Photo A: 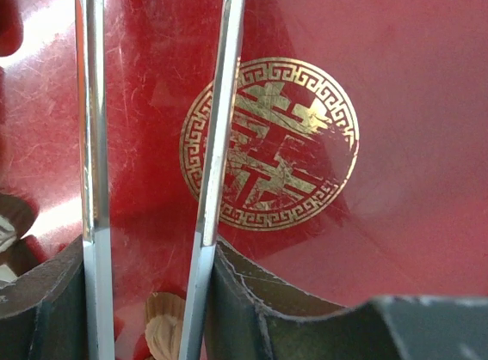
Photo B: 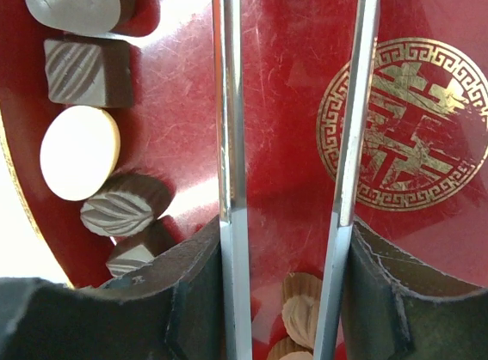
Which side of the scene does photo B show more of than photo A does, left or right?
left
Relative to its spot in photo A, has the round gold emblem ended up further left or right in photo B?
right
